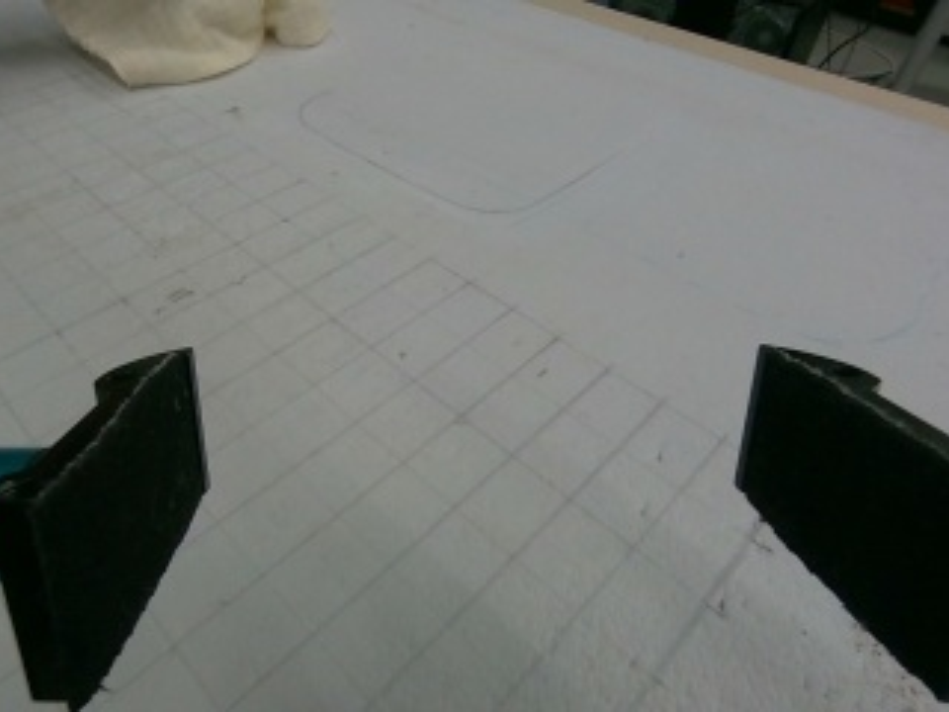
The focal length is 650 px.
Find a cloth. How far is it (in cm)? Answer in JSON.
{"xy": [176, 37], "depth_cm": 34.8}
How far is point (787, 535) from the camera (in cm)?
8.9
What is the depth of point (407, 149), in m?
0.298
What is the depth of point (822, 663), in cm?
14.1
